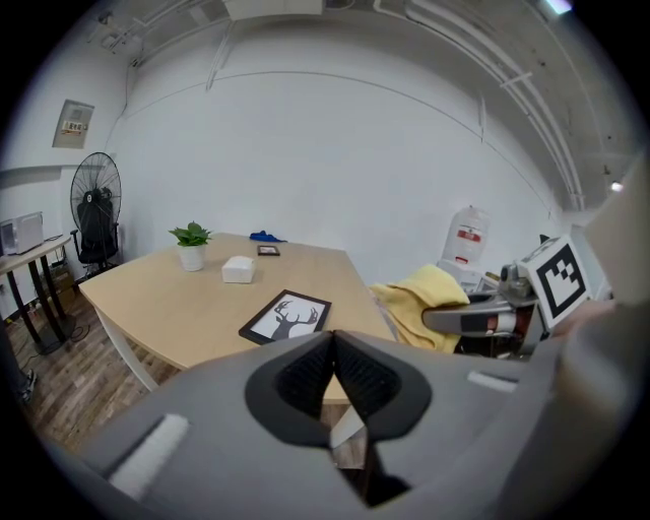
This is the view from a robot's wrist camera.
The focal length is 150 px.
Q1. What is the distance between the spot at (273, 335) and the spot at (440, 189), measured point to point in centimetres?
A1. About 147.8 cm

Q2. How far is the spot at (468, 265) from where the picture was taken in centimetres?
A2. About 97.1 cm

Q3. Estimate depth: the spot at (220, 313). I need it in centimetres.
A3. About 31.0 cm

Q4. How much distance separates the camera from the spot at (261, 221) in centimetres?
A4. About 106.4 cm

